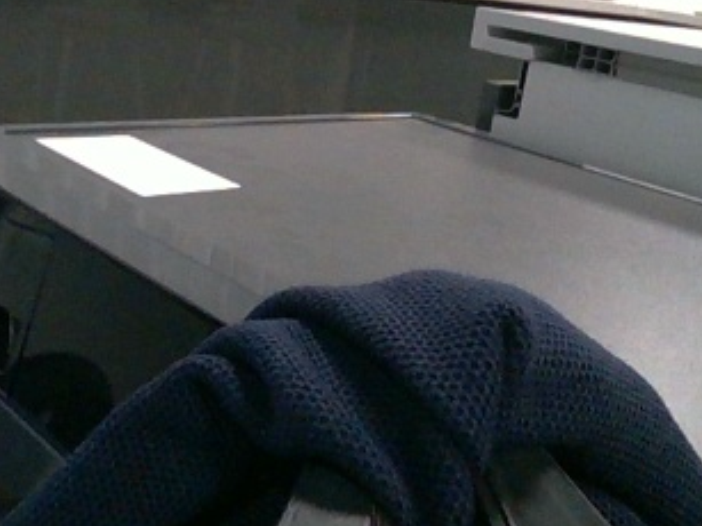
Please report the distance between the lens and the spot at x=286, y=431. Use millimetres. Tell me briefly. Somewhere near 83 mm.
Taking depth into account, what's the distance between the navy clothes @ x=426, y=371 and the machine @ x=495, y=222, in millimetres? Tell me briefly. 515 mm
distance from camera to the spot at x=675, y=357, in millimetres? Tell me briefly. Estimated at 414 mm.
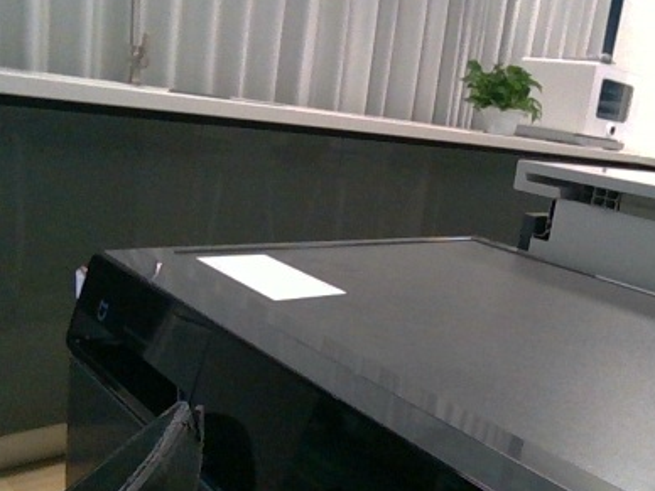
Please report the distance between the lens and the tap @ x=137, y=58. Use millimetres. Tell me briefly. Somewhere near 1922 mm.
Taking depth into account, what's the distance between the tap @ x=137, y=58 and the spot at x=135, y=356, in millimetres? Tell me briefly. 1557 mm
distance from camera to the spot at x=135, y=356, in millimetres? Tell me briefly. Estimated at 533 mm.
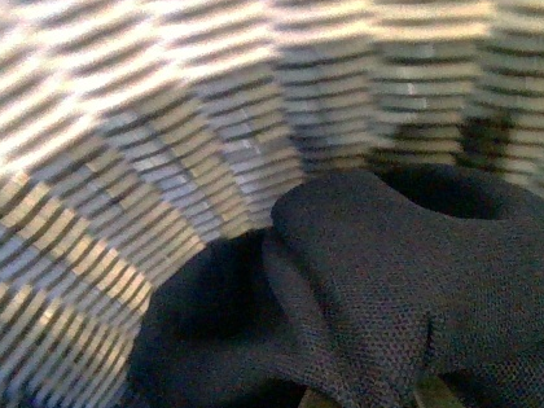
Please report the distance between the lens and the spot at x=288, y=122. Use millimetres. Tell me briefly. Somewhere near 186 mm.
Taking depth into account, what's the distance between the white woven basket @ x=92, y=169 and the spot at x=374, y=237, in millimetres? Tell me briefly. 114 mm
distance from camera to the white woven basket @ x=92, y=169, in millimetres? Tell me briefly. Estimated at 176 mm.
